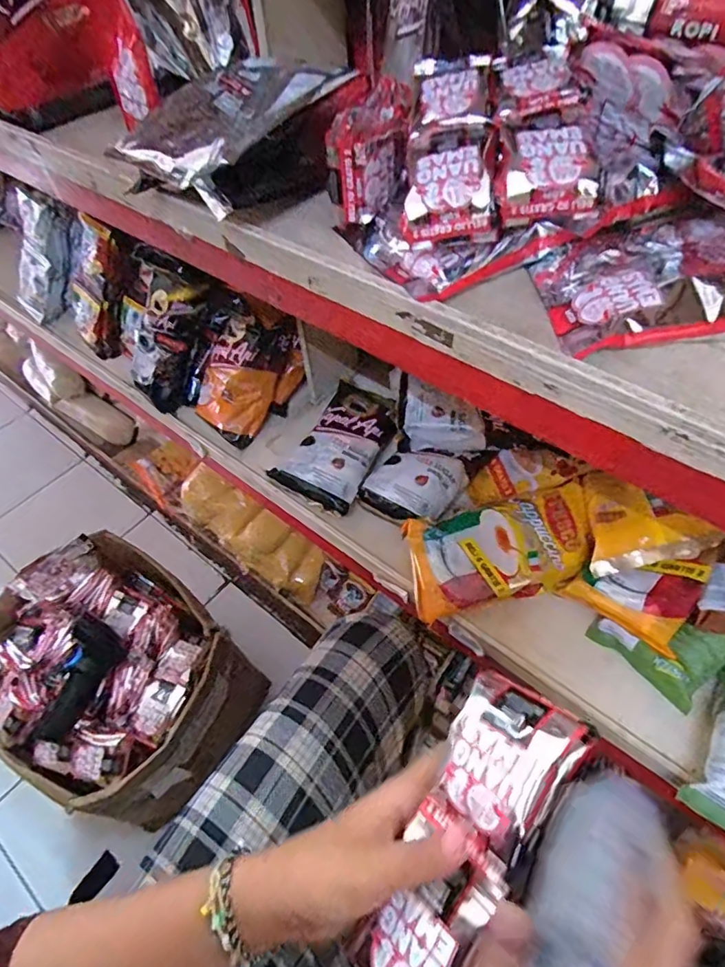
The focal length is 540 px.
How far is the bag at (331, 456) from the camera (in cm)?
76.2
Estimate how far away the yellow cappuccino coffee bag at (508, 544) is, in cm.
65.0
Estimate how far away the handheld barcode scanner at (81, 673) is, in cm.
76.8
